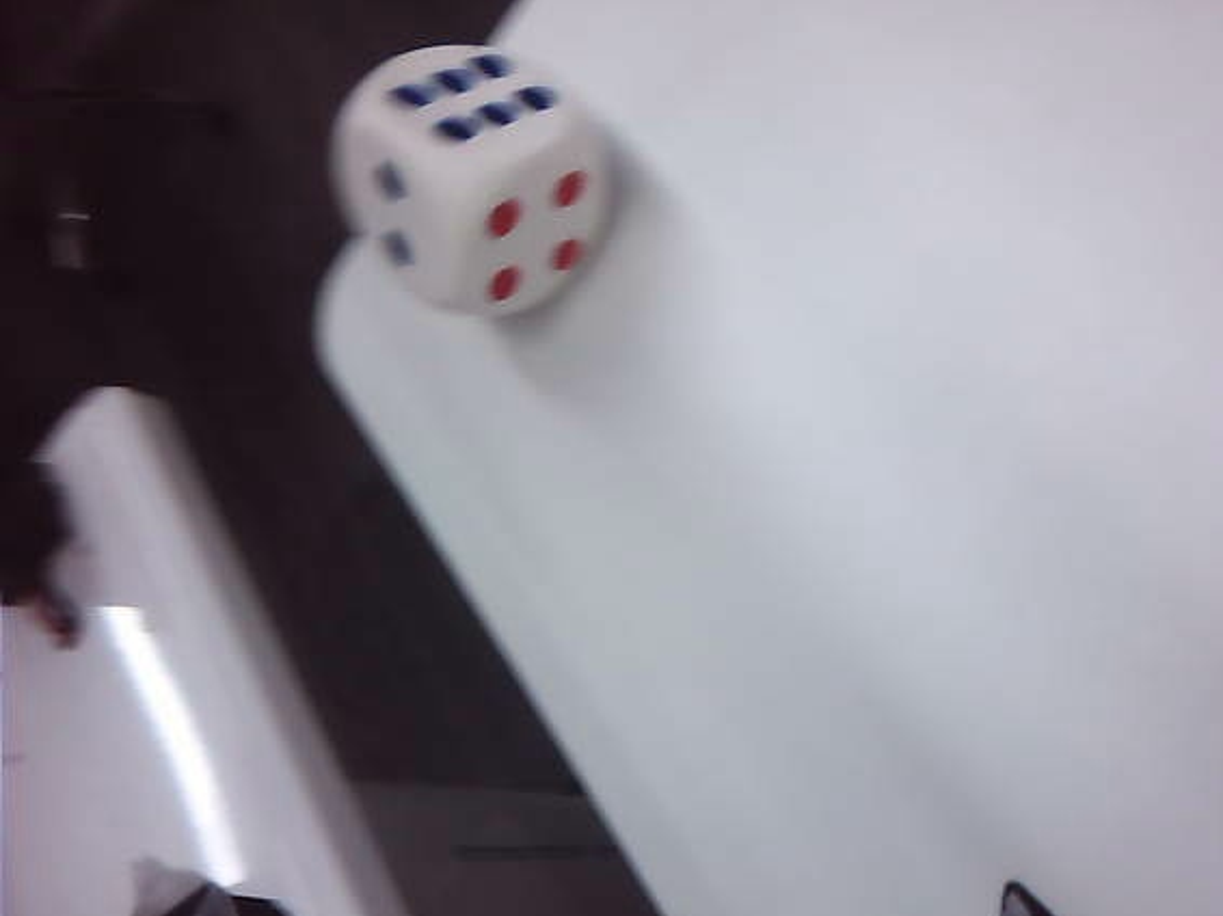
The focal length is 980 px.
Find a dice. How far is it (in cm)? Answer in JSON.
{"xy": [474, 176], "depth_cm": 36.8}
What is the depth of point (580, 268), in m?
0.46
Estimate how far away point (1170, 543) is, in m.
0.31
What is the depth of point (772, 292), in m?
0.41
